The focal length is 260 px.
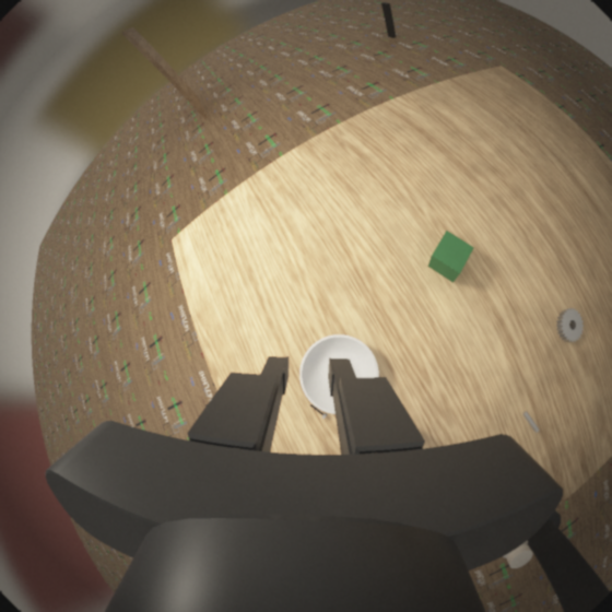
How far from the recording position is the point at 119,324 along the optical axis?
1496 mm

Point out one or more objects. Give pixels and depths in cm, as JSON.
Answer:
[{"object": "cube", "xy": [450, 256], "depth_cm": 30.7}, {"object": "bowl", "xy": [319, 366], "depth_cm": 37.9}, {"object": "gear", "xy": [574, 328], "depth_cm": 24.7}]

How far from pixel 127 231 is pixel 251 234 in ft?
6.10

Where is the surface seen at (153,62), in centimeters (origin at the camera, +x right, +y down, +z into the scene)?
(-106.1, -169.3, 100.7)

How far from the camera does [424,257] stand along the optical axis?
363mm

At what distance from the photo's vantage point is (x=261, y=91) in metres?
1.52

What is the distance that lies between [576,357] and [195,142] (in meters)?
2.33

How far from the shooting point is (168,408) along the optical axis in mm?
1219

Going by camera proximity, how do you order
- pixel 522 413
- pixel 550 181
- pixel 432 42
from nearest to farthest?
pixel 522 413 → pixel 550 181 → pixel 432 42

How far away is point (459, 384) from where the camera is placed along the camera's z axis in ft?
1.03

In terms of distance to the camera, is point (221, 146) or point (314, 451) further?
point (221, 146)

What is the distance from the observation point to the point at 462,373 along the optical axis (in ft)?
1.03

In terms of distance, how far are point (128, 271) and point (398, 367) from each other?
1892 millimetres

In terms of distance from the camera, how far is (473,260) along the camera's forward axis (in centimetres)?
33.6

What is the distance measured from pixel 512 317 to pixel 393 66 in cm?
193.9

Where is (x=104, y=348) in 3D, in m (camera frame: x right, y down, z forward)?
(-1.521, 0.317, 1.532)

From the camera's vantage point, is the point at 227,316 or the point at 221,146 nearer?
the point at 227,316

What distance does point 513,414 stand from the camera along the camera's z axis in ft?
0.90
